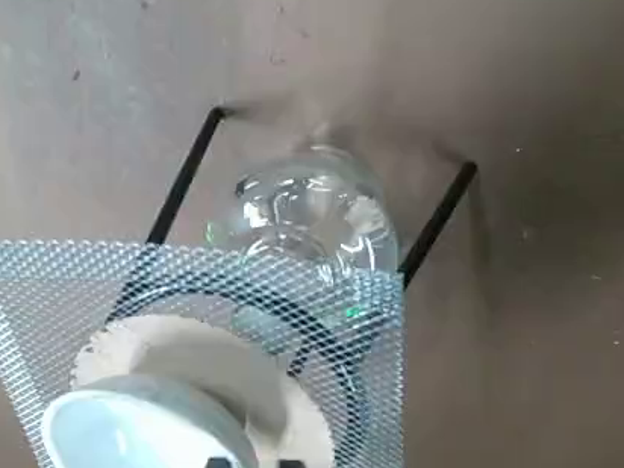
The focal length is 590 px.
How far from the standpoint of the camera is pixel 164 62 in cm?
25.6

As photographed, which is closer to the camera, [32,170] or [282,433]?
[282,433]

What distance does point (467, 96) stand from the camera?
0.761 ft

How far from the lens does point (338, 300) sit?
0.462ft

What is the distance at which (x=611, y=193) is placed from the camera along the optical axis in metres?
0.237

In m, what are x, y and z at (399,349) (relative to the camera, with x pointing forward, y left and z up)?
(0.144, -0.021, -0.029)

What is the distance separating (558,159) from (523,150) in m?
0.014

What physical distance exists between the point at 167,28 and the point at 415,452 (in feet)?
0.852

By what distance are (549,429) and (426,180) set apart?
154mm

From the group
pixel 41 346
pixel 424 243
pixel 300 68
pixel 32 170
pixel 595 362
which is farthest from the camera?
pixel 32 170

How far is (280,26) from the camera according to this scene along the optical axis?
0.236 metres

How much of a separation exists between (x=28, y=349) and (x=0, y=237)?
190 millimetres

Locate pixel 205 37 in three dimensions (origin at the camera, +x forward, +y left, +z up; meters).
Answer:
(0.246, 0.044, 0.080)

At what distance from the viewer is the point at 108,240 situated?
1.023ft

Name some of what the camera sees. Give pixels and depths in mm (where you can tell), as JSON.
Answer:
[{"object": "whitish disc", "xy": [296, 432], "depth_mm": 161}, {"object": "mesh plate", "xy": [370, 373]}, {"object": "crucible", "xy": [141, 453], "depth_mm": 157}]

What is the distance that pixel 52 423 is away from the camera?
15.0 cm

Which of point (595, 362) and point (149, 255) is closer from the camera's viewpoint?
point (149, 255)

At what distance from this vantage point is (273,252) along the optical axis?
0.216 meters
